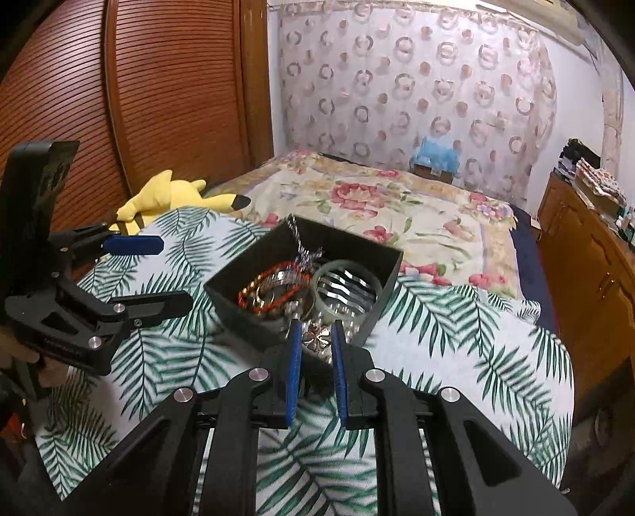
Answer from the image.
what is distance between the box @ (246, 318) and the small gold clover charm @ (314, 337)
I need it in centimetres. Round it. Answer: approx 6 centimetres
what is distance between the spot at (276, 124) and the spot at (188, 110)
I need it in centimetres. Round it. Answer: approx 140 centimetres
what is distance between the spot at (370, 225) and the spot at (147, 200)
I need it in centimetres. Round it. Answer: approx 75 centimetres
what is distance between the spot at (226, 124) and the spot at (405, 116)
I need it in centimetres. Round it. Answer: approx 131 centimetres
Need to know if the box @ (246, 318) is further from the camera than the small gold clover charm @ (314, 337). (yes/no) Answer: No.
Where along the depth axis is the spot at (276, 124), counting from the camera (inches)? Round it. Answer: It's 80 inches away.
